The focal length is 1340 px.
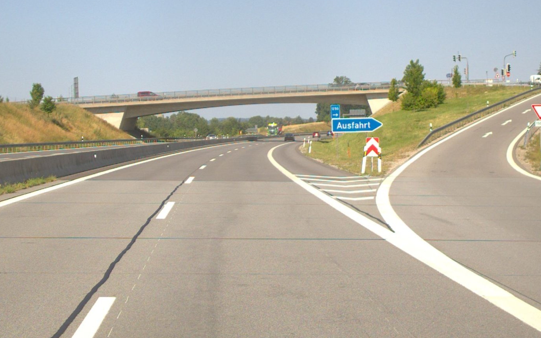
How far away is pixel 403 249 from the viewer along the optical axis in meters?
17.9

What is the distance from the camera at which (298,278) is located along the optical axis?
1414 centimetres

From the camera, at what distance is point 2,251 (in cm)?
1693

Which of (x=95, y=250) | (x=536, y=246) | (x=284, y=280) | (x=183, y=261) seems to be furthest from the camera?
(x=536, y=246)

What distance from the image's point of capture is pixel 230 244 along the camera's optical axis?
60.0 feet

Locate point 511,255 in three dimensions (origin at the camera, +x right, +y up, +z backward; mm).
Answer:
(3057, -1095, -17156)

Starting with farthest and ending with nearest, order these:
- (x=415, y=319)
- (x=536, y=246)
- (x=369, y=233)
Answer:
(x=369, y=233), (x=536, y=246), (x=415, y=319)

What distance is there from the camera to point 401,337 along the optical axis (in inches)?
400

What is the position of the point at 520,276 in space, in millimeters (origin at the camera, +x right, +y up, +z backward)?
(2723, -1162, -14697)

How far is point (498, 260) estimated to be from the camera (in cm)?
1641

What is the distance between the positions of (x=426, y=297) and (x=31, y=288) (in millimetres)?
3825

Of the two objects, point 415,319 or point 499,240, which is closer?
point 415,319

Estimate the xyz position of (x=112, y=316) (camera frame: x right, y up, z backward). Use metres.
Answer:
(-1.31, -1.21, -11.08)

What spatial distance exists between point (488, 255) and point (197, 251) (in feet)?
12.1

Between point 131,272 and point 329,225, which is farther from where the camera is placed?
point 329,225

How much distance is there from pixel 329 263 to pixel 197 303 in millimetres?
4149

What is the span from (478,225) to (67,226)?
6867 millimetres

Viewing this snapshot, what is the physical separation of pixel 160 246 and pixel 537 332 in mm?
8306

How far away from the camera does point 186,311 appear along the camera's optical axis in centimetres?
1150

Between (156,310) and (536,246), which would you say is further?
(536,246)

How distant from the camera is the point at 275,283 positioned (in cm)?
1371

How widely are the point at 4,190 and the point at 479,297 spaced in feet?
69.5

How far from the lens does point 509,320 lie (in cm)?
1115
